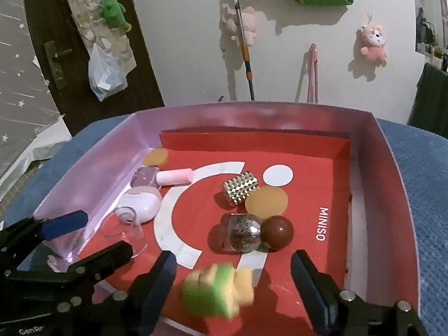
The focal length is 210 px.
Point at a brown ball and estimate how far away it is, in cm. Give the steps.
Position in the image: (277, 231)
Edge pixels: (261, 240), (292, 225)
Size in the image = √((292 − 261)² + (240 − 225)²) = 34 px
Real size ≈ 2.6 cm
Distance from the camera = focal length × real size / size in the image = 210 × 2.6 / 34 = 16.1 cm
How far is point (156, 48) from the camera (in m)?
1.103
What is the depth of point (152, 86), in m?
1.269
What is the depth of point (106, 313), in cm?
6.0
